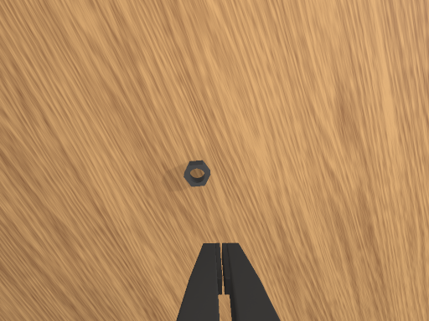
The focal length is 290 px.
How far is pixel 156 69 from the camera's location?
218mm

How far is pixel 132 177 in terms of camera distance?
24.9cm

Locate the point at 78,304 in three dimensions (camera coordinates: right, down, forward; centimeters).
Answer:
(-13.8, 14.7, 29.6)

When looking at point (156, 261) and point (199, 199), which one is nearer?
point (199, 199)

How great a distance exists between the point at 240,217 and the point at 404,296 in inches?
8.09

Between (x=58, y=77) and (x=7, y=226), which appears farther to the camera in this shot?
(x=7, y=226)

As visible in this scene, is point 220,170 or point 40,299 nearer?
point 220,170

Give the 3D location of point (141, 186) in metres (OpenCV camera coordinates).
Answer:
(-0.063, 0.022, 0.252)

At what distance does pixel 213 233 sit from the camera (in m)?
0.272

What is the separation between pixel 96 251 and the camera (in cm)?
27.4

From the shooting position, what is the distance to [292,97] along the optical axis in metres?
0.230

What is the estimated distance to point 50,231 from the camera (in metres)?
0.264

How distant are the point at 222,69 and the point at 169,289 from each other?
0.712 feet

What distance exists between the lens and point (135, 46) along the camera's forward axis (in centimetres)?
21.2

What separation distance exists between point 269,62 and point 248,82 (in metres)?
0.021

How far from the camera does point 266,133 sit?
0.239 meters

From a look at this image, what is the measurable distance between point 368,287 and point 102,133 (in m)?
0.302
